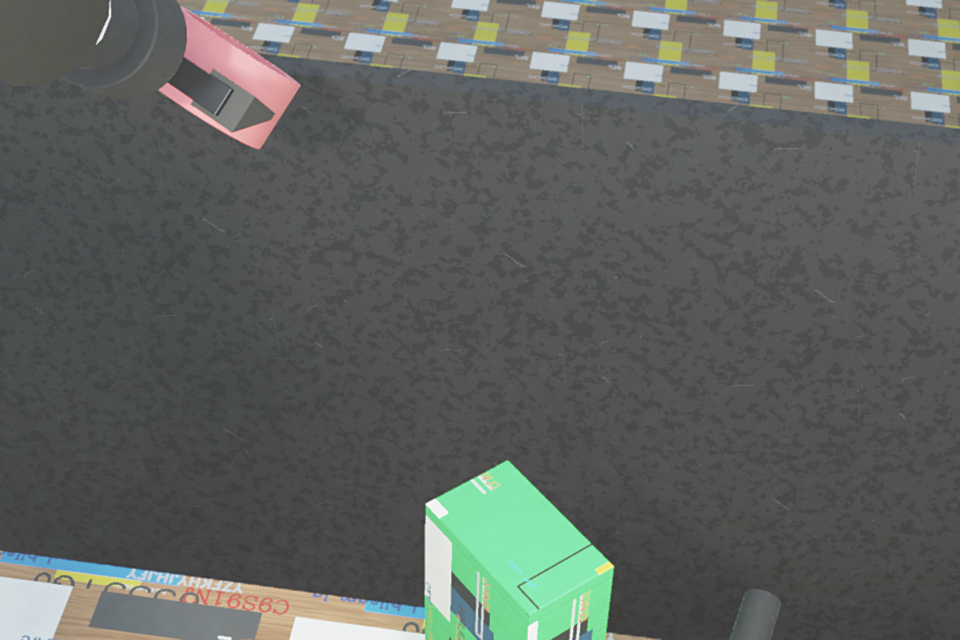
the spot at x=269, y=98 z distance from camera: 1.11 m
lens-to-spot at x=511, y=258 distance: 1.35 m
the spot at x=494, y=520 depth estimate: 1.04 m
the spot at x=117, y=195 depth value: 1.36 m
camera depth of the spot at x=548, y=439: 1.48 m
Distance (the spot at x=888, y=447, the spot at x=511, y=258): 0.34 m
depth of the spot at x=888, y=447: 1.42 m
